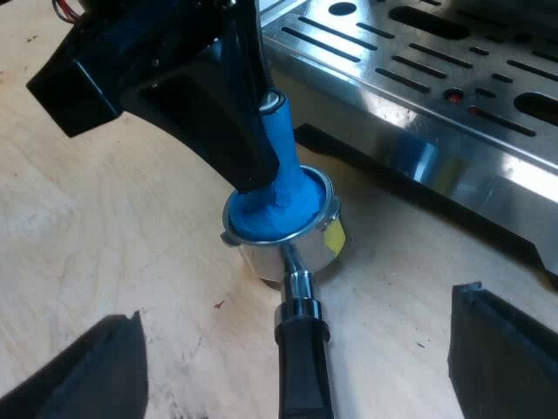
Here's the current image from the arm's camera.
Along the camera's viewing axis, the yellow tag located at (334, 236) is 26.3 centimetres out.
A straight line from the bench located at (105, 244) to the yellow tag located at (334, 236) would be 14.6 centimetres long.
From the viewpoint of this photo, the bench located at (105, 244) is 32.2 centimetres away.
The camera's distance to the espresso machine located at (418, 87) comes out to 29.6 centimetres.
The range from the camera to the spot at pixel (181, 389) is 25.4 centimetres.
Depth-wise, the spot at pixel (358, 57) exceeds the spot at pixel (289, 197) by 6.5 centimetres.
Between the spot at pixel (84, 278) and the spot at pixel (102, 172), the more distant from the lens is the spot at pixel (102, 172).
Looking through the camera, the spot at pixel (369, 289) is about 27.7 centimetres away.
